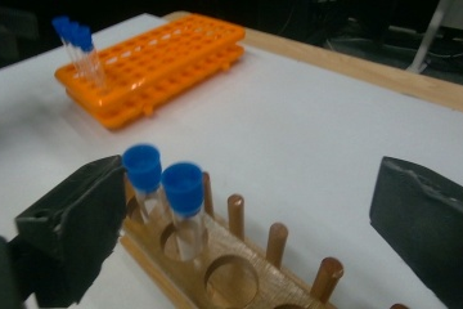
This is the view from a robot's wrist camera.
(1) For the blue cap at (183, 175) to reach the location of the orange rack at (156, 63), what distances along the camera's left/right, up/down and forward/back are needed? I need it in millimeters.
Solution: left 64; up 121; forward 237
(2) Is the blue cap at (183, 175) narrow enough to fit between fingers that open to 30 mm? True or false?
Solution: true
